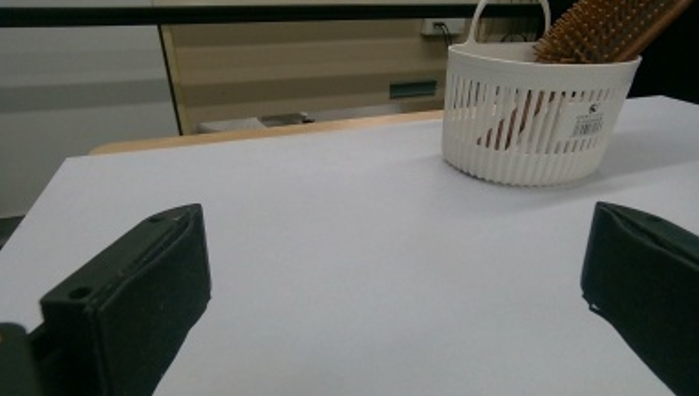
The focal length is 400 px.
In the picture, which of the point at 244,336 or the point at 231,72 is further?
the point at 231,72

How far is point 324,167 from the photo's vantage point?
1.216ft

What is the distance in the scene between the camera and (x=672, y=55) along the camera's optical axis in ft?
2.886

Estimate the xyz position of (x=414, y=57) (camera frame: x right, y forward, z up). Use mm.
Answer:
(257, 1567, 555)

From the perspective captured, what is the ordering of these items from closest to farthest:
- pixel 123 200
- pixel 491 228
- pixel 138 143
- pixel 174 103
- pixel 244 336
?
pixel 244 336 < pixel 491 228 < pixel 123 200 < pixel 138 143 < pixel 174 103

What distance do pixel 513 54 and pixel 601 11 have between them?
0.078m

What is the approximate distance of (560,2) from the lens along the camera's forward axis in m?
1.139

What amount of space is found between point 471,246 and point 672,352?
7.51 inches

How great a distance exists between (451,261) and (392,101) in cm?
145.3

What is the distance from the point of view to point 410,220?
290 mm

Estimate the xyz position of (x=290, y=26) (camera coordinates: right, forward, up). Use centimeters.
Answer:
(-20.3, 134.8, 58.4)

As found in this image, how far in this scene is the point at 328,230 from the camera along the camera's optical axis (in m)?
0.278

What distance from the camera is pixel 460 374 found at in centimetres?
17.6

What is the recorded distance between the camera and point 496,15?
4.278ft

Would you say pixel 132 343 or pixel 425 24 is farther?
pixel 425 24

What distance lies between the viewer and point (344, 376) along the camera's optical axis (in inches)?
6.89

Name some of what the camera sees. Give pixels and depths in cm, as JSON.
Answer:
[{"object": "basket", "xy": [537, 112], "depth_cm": 30.0}]

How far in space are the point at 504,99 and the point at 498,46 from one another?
0.114 metres
